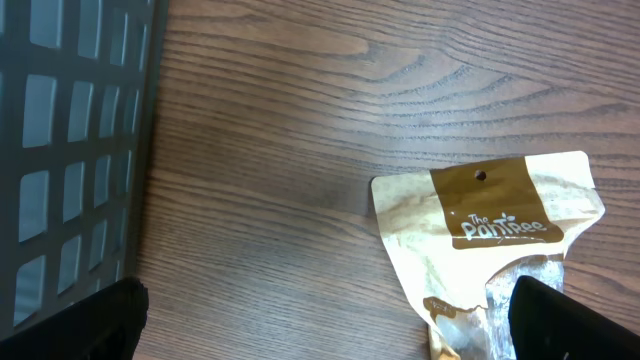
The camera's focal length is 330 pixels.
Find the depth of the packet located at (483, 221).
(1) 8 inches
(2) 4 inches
(1)
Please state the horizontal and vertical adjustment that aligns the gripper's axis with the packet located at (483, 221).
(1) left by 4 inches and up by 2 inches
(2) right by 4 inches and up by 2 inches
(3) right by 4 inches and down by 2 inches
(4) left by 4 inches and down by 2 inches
(3)
